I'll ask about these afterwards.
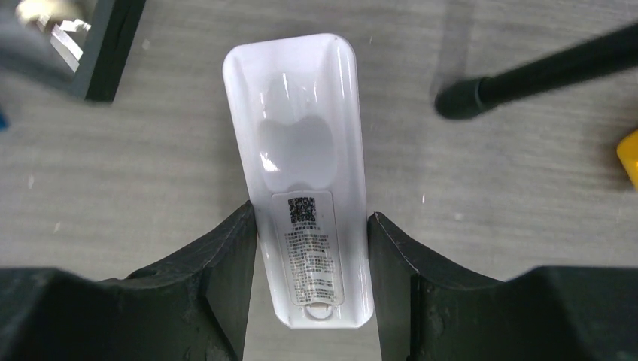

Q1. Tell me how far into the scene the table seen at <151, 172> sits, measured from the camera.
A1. Roughly 16.0 cm.

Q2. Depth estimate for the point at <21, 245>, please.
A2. Its depth is about 16.3 cm.

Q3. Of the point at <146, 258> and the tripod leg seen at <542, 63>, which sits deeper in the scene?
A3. The farther one is the point at <146, 258>.

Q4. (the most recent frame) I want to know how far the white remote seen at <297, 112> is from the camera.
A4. The camera is 12.4 cm from the white remote seen at <297, 112>.

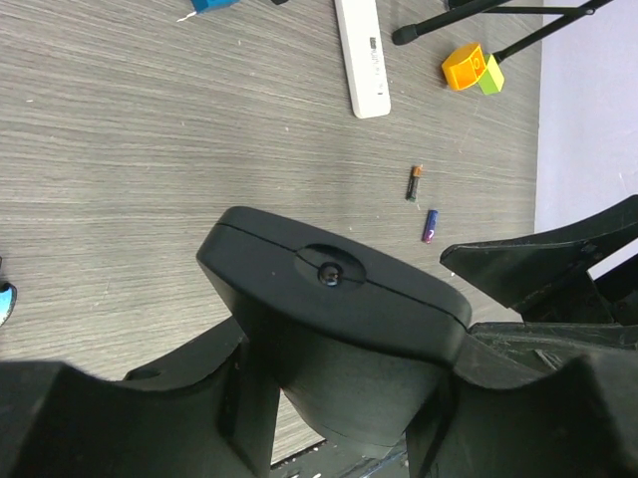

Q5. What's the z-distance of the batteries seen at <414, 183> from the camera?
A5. That's 50.6 cm.

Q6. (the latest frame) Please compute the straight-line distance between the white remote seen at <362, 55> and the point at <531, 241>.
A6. That's roughly 26.2 cm.

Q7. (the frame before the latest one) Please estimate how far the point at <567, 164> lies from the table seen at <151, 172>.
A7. Roughly 21.2 cm.

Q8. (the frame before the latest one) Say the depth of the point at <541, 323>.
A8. Depth: 4.0 cm.

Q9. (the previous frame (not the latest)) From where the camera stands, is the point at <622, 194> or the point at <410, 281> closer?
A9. The point at <410, 281> is closest.

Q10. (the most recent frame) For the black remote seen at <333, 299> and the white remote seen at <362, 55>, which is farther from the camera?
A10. It would be the white remote.

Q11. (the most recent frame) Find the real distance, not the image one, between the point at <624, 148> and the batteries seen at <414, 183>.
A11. 44.3 cm or so.

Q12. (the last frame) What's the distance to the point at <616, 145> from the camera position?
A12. It's about 68.9 cm away.

